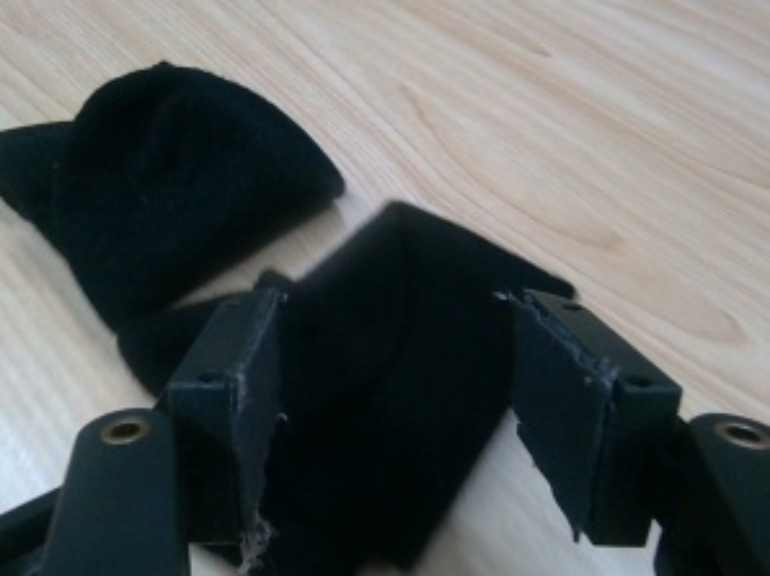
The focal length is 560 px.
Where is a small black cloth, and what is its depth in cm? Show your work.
Pixel: (161, 187)
Edges: (107, 84), (221, 269)
Size in the image = √((221 - 107)² + (269 - 84)²) = 217 px
Actual size ≈ 6.2 cm
Distance from the camera = focal length × actual size / size in the image = 560 × 6.2 / 217 = 16.0 cm
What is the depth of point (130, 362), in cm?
15.0
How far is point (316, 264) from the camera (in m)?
0.17
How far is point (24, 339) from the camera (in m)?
0.16
